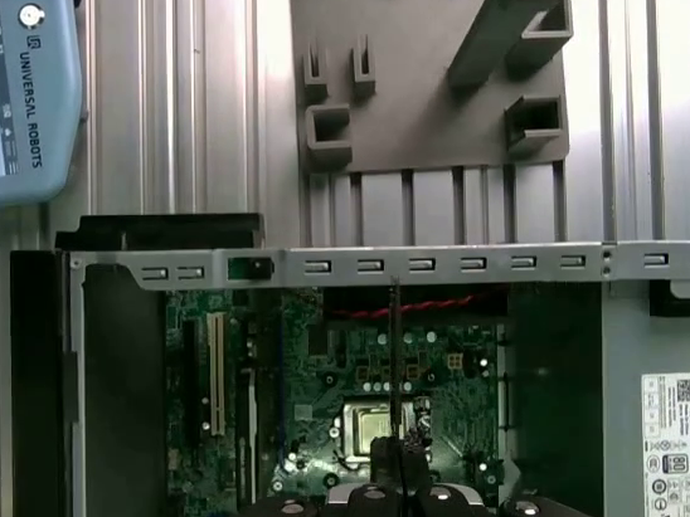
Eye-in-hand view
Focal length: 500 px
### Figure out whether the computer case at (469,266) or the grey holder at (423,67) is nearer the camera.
the computer case

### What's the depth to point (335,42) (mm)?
380 mm

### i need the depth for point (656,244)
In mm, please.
212 mm

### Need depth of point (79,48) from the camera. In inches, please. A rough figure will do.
15 in

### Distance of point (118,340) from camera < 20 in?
yep

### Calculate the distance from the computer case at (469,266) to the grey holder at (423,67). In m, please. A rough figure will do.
0.23 m

